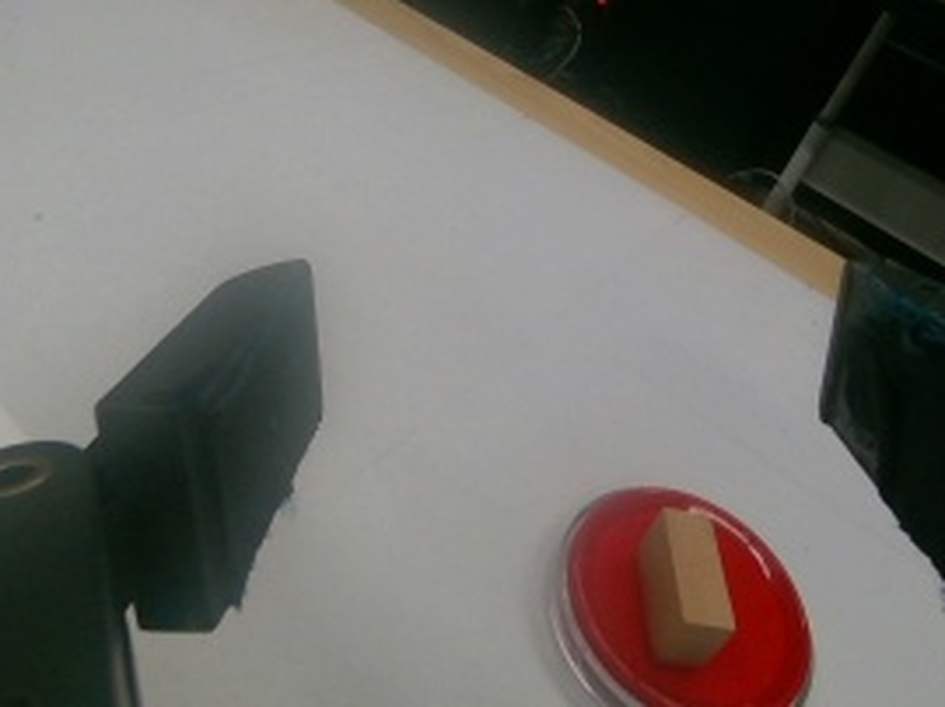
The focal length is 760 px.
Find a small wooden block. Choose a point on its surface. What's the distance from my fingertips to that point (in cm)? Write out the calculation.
Where the fingertips would meet: at (573, 330), depth ~ 11.2 cm
Small wooden block: at (687, 596), depth ~ 19.6 cm
Ahead = object depth - fingertip depth = 19.6 - 11.2 = 8.4 cm
Right of the fingertips ~ 3.6 cm
Down from the fingertips ~ 7.4 cm
Distance = sqrt(ahead**2 + right**2 + down**2) = sqrt(8.4**2 + 3.6**2 + 7.4**2) = 11.8 cm
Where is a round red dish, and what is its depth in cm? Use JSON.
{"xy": [600, 603], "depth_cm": 21.3}
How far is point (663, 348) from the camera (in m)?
0.34
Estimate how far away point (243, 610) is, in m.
0.20
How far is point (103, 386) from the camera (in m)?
0.24
